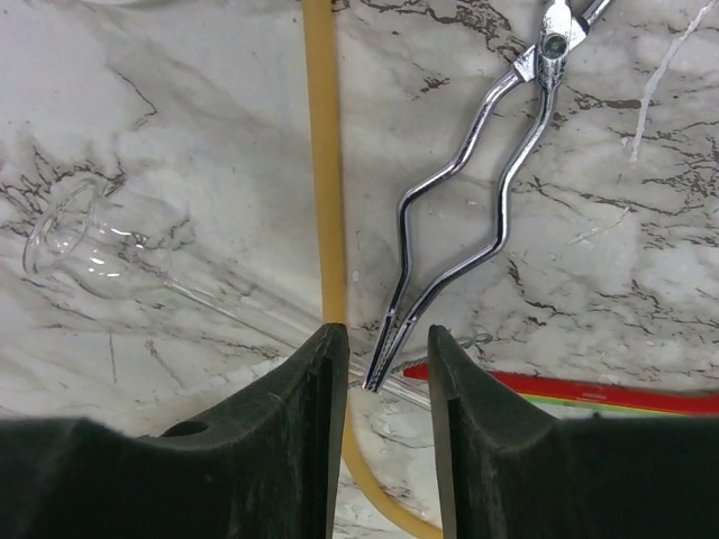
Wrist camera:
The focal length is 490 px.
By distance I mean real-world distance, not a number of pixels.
Input: Please determine how far apart the point at (670, 221) and the point at (314, 188) are. A rough figure will do.
Output: 107mm.
Input: How much distance separates the camera from the point at (399, 352)? A rough figure will do.
Output: 179mm.
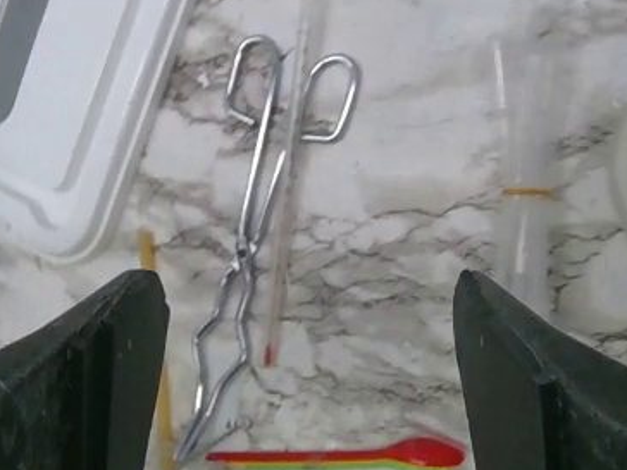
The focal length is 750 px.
Input: Please determine how far apart the point at (14, 391) and the point at (111, 272) are. A rough figure will do.
Output: 377mm.
Input: How much distance separates the camera from the point at (338, 400)? A rough figure will do.
Output: 397mm.
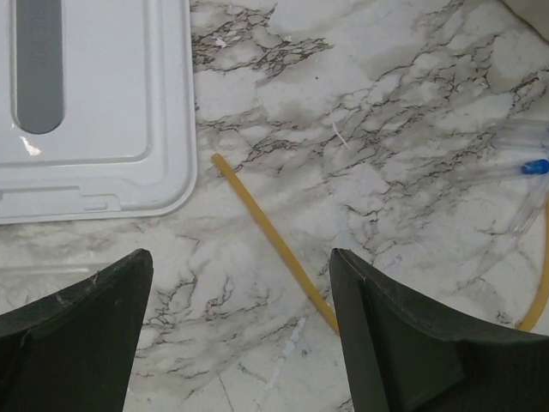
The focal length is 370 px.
Input: Please determine how far apart the point at (304, 305) and the point at (184, 388) are. A rough figure will do.
Output: 106mm.
Input: How much distance separates the camera from the point at (323, 61)? A rough figure will do.
Output: 306mm.
